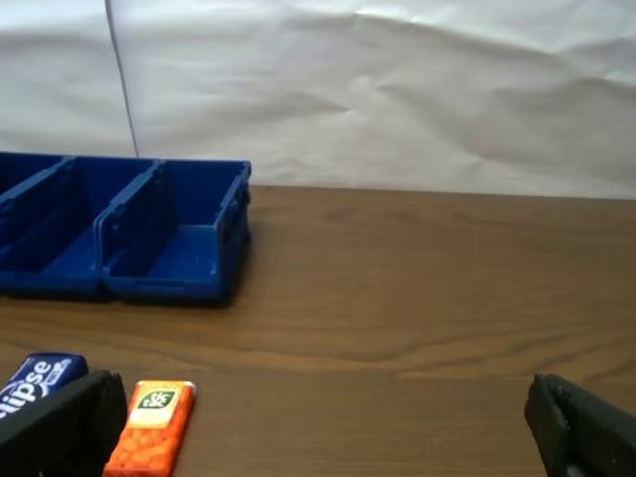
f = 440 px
### If I'm the end effector, what's the offset to the orange box located at column 145, row 452 from my fingertips?
Approximately 10.6 cm left, 14.6 cm down and 8.3 cm forward.

### The blue pack located at column 48, row 370 within 40 cm of the fingers' ends? True or false?
true

